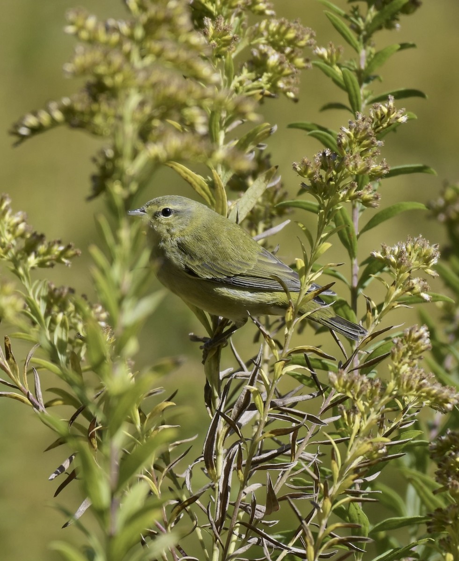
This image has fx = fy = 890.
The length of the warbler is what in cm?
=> 11.2cm
